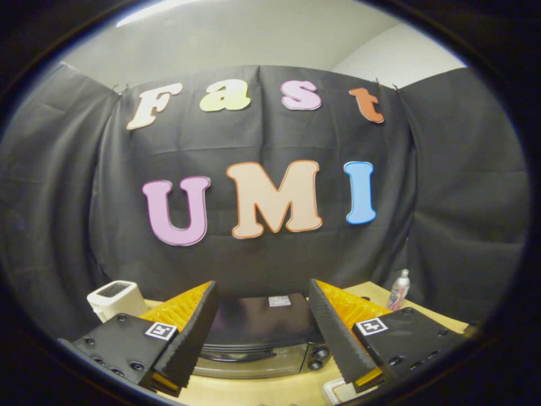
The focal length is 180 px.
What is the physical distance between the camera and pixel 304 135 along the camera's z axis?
715 millimetres

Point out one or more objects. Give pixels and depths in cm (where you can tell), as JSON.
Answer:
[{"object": "white boxy appliance", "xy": [115, 298]}, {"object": "wooden table", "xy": [261, 389]}, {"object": "bar handle", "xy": [244, 358]}, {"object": "pink label", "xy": [398, 290], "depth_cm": 44.7}, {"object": "dark toaster oven", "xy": [255, 324], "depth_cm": 29.5}]

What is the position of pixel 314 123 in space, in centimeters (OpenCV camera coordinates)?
(19.5, -40.2, 72.5)

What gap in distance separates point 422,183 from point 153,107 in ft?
4.789

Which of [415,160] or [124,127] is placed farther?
[415,160]

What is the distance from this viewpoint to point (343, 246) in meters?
0.734

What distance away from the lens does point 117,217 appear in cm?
60.8

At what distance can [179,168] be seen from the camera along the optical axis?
65.3 centimetres

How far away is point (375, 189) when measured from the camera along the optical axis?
29.99 inches

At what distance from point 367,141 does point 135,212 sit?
1115 mm

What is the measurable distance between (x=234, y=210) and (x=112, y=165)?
0.651 m

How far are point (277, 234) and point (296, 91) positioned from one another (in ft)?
2.489

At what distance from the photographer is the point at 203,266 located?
0.659m

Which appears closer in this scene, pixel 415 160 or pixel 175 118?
pixel 175 118

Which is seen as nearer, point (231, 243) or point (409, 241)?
point (231, 243)

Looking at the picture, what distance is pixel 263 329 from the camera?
0.277 m

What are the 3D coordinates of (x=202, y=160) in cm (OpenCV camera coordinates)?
(-26.0, -19.0, 66.1)

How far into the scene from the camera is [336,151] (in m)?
0.733
